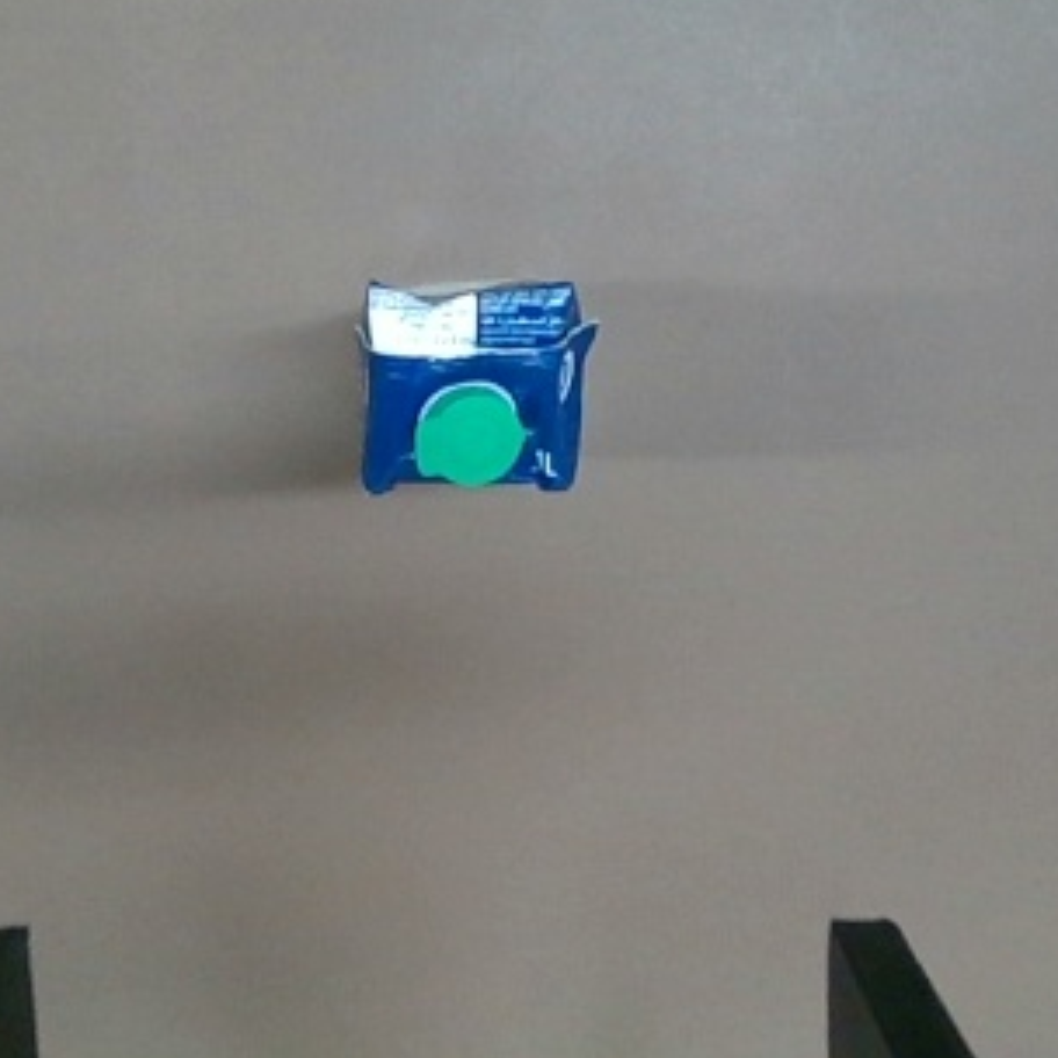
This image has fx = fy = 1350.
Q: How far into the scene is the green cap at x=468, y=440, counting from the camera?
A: 42.3 cm
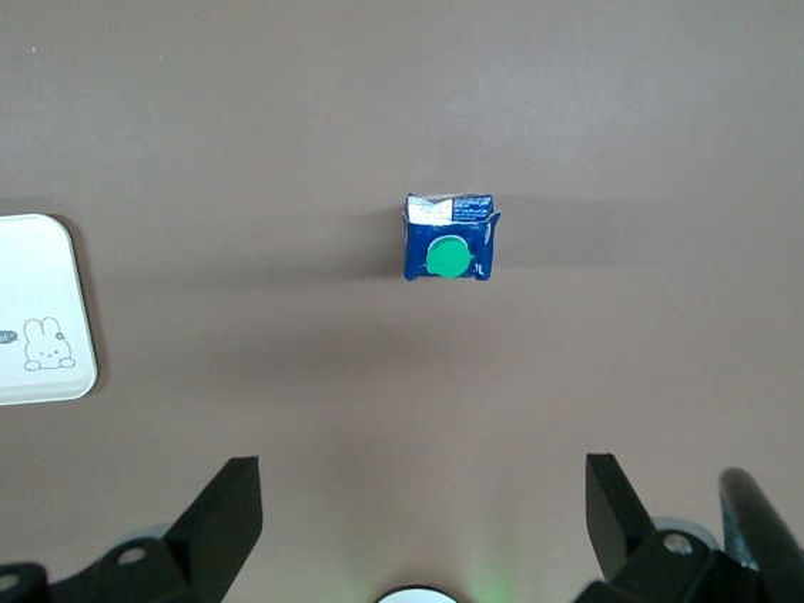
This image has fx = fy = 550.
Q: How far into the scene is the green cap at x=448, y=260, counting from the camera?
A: 42.5 cm
